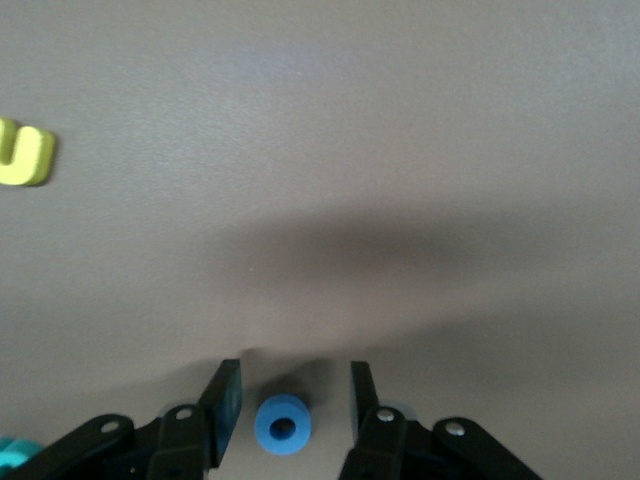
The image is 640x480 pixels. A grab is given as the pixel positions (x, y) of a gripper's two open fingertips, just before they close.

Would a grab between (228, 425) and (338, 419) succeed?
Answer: Yes

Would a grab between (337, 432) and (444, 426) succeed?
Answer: No

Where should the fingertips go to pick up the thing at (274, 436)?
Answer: [[233, 416], [332, 425]]

